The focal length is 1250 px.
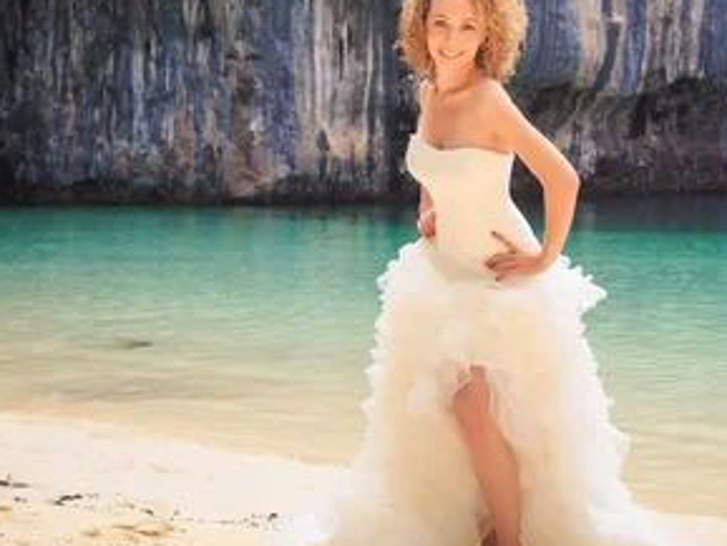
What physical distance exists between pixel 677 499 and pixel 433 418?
6.08 feet

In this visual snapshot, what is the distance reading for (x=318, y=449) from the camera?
5.48 m

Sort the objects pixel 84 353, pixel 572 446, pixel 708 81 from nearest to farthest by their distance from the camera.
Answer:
pixel 572 446, pixel 84 353, pixel 708 81

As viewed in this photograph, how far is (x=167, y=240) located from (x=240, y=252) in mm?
2213

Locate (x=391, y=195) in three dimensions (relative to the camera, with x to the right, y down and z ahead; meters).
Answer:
(0.62, -1.73, 27.72)

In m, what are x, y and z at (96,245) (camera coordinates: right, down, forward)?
(-3.39, -0.37, 16.41)

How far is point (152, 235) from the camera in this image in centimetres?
1813

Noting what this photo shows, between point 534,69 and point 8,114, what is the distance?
1124 cm

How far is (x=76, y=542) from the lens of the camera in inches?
126

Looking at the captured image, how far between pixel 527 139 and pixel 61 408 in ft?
13.0

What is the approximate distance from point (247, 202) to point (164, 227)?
22.8 feet

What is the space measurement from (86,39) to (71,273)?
45.7 feet

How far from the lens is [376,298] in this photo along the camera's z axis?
10678mm

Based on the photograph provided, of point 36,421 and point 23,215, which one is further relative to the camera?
point 23,215

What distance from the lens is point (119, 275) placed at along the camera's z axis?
1271 centimetres

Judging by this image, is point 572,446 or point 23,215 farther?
point 23,215

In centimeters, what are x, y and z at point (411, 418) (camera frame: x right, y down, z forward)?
(12, 37, 318)

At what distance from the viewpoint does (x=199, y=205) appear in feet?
86.4

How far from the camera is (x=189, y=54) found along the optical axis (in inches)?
1020

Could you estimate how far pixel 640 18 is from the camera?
2875 cm

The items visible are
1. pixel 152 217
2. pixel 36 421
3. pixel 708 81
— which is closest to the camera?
pixel 36 421

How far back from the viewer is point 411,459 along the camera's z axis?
3211 millimetres
